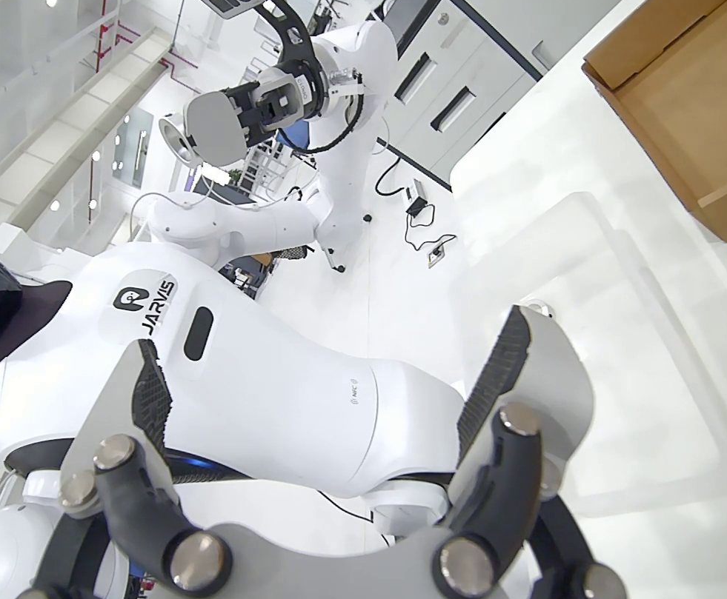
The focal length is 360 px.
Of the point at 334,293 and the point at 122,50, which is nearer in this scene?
the point at 334,293

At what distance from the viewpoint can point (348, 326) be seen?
268.9cm

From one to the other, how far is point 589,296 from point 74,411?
0.57 m

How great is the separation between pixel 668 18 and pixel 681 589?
63.0 cm

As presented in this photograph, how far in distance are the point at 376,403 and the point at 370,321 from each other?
1.94 metres

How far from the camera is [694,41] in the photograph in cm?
44.4

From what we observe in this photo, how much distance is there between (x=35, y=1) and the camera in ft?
12.30

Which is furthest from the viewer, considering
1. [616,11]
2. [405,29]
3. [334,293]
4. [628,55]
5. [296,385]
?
[334,293]

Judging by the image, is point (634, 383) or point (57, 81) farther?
point (57, 81)

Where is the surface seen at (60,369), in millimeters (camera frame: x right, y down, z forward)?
(-305, 70, 322)

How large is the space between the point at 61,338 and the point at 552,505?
43.9 centimetres

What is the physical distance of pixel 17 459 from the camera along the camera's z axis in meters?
0.31

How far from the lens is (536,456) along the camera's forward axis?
0.225 ft

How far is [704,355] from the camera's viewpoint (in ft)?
1.05

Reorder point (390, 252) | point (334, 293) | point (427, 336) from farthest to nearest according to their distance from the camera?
point (334, 293) → point (390, 252) → point (427, 336)

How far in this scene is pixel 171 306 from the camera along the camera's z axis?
1.196 feet

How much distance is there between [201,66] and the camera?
5398mm

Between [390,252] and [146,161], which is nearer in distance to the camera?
[390,252]

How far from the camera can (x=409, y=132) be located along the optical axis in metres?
0.98

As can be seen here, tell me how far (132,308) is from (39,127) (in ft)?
20.03

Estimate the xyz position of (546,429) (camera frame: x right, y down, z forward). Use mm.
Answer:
(40, 29, 78)

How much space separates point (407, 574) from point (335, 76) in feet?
1.41

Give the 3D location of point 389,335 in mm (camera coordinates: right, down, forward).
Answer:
(124, 228, 2147)
